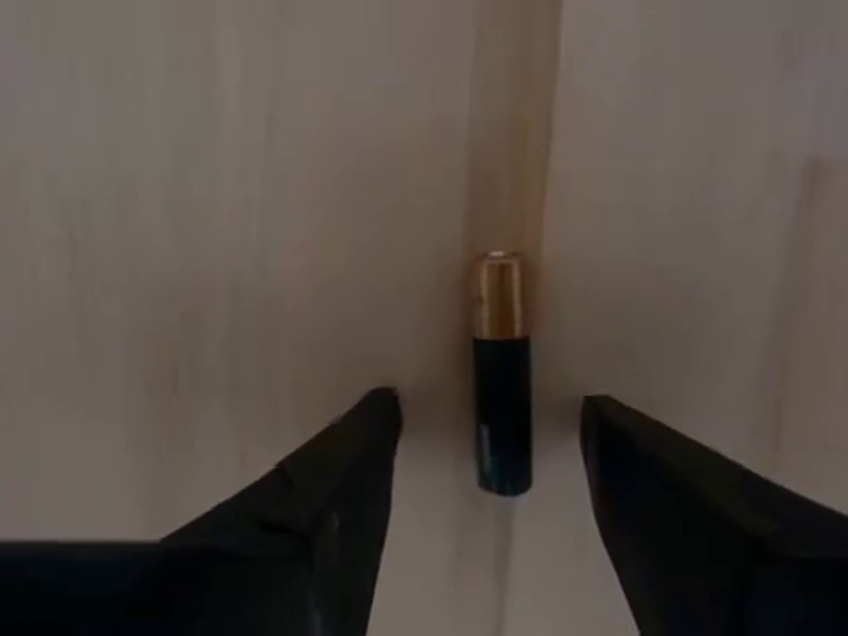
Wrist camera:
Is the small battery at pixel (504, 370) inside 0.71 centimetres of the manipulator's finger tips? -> No.
